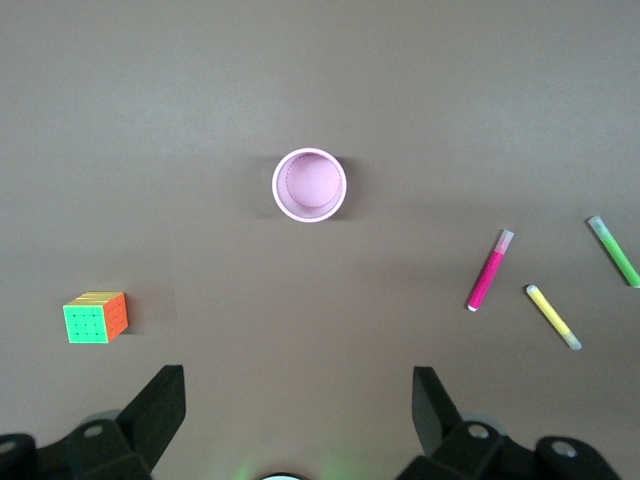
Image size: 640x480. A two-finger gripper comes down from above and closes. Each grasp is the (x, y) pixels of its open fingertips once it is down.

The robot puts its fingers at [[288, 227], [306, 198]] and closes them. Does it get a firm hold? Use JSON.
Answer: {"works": true}

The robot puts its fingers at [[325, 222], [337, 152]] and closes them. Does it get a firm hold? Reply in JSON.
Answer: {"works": true}

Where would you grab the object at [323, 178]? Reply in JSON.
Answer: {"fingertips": [[275, 206], [345, 207]]}

